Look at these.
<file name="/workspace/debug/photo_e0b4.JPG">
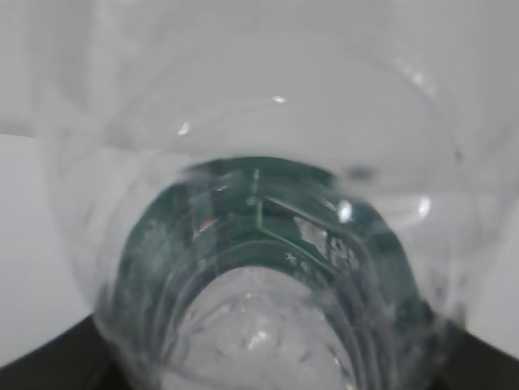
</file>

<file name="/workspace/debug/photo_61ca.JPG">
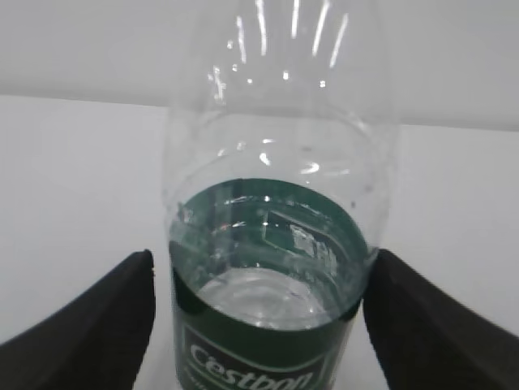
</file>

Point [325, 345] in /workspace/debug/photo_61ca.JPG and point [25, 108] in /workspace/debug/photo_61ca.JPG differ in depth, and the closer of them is point [325, 345] in /workspace/debug/photo_61ca.JPG.
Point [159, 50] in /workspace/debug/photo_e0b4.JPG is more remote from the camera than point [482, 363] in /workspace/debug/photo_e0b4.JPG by 274 millimetres.
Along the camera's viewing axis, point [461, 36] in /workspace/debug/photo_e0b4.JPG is 335 millimetres out.
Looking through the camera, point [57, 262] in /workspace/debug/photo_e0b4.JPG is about 277 millimetres away.
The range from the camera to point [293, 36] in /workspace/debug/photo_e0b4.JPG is 335 millimetres.
